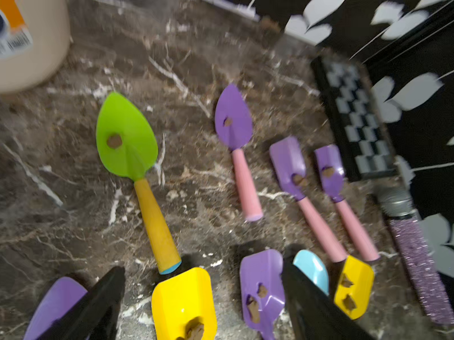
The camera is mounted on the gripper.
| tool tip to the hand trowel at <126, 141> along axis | 0.174 metres |
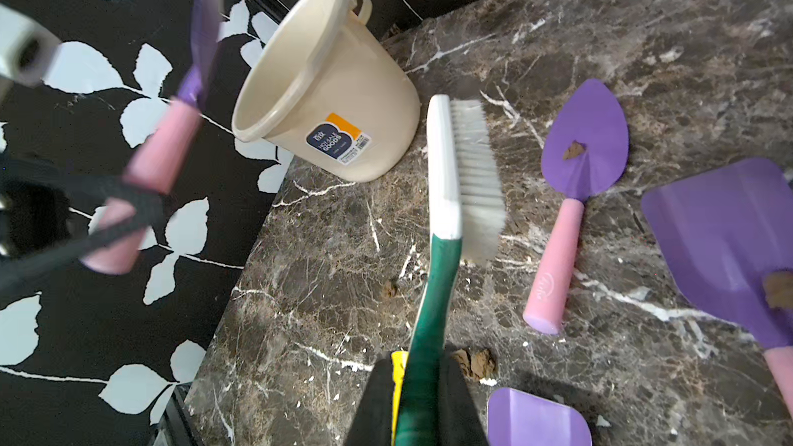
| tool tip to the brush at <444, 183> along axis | 0.055 metres |
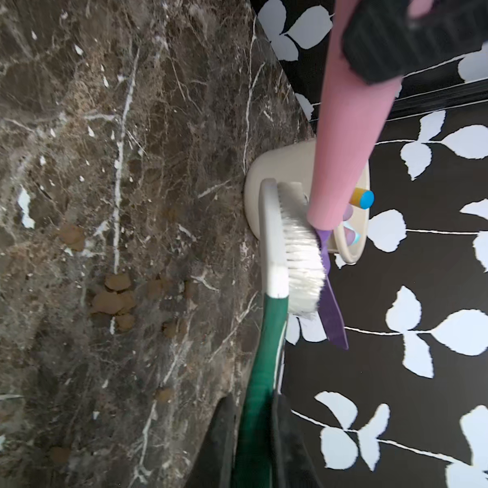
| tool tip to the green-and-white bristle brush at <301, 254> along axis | 0.050 metres |
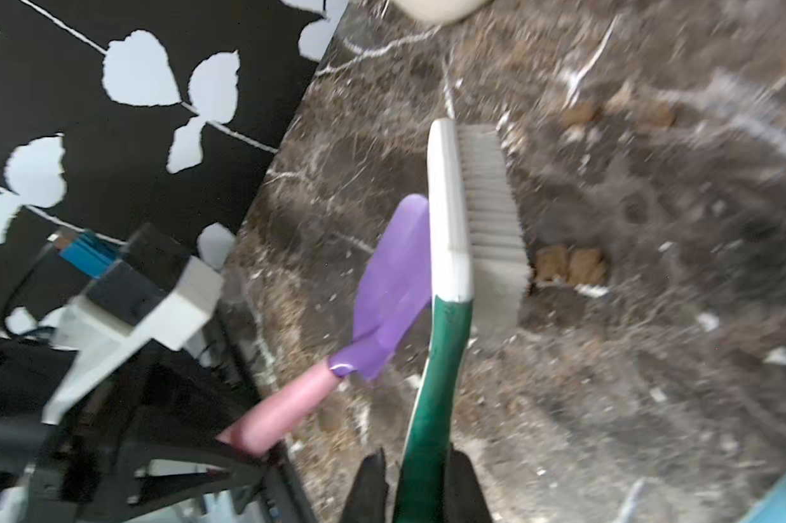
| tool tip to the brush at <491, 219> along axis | 0.064 metres |
